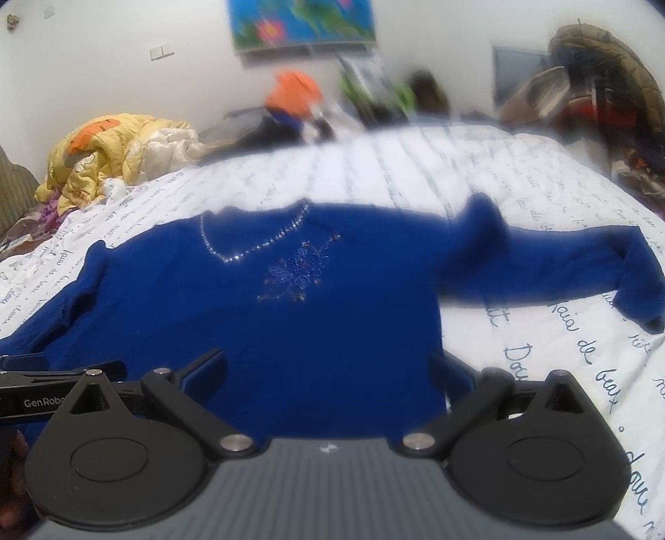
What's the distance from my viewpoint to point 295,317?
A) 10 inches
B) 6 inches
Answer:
A)
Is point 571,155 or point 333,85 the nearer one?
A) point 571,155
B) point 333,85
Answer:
A)
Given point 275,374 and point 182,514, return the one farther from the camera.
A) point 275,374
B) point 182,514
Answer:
A)
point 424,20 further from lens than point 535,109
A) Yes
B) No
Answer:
A)
